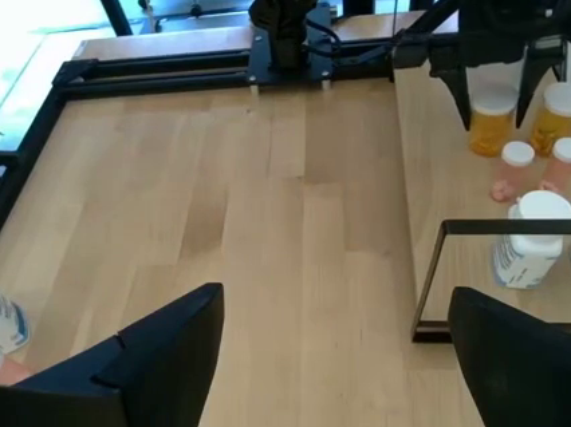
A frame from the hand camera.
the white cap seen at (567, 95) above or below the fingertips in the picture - Above.
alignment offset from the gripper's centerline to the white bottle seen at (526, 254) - Right 6.7 in; down 3.1 in.
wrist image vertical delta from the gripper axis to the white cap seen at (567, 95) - Up 1.5 in.
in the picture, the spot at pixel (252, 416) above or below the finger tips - Below.
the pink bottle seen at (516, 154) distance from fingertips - 13.8 in.
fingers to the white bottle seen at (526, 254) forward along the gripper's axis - 8.6 in.
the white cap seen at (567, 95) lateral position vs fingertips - Right 10.1 in.
